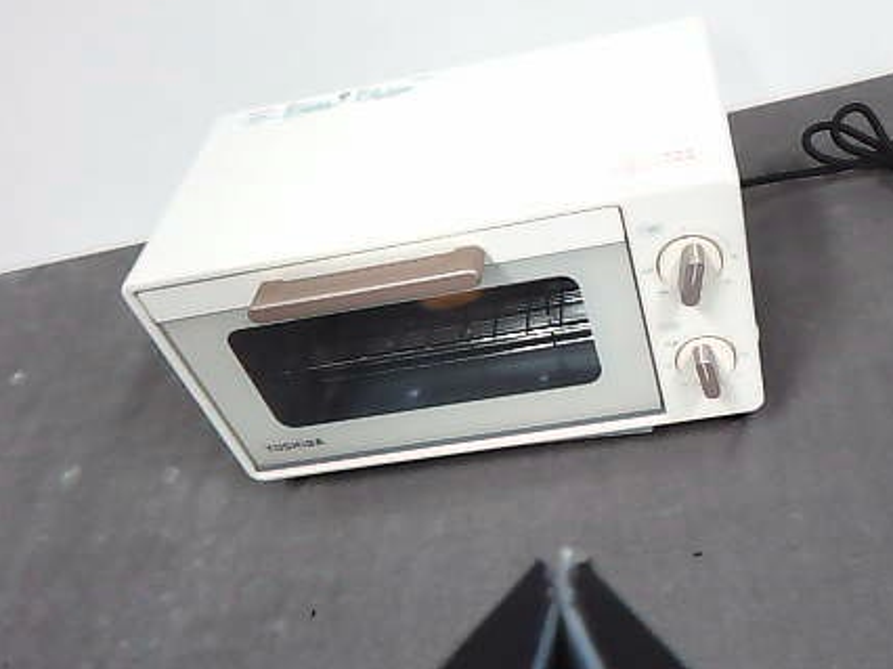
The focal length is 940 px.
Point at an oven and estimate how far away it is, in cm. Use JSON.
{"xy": [449, 256], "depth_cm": 51.9}
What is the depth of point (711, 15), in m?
0.879
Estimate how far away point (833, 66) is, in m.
0.922
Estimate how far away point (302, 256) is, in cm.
52.9
